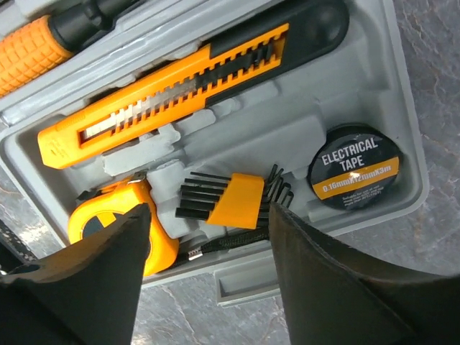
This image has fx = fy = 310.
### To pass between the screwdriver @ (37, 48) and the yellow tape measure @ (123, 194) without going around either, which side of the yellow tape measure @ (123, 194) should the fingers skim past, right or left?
left

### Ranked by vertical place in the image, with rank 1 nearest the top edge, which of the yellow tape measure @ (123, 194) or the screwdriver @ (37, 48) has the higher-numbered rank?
the yellow tape measure

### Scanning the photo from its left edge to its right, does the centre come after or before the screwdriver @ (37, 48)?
after

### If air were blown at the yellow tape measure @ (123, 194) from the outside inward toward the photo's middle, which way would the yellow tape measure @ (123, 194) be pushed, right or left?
right

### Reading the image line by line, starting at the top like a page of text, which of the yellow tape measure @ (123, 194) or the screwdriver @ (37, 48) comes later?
the yellow tape measure

